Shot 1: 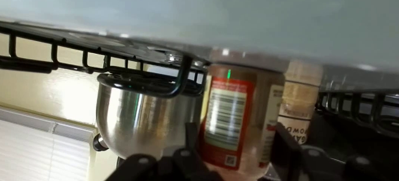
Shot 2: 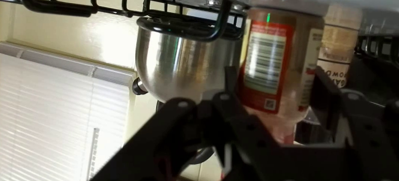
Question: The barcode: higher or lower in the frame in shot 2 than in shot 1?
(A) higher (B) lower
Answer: (A)

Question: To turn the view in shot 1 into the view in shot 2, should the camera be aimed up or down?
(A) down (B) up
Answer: (A)

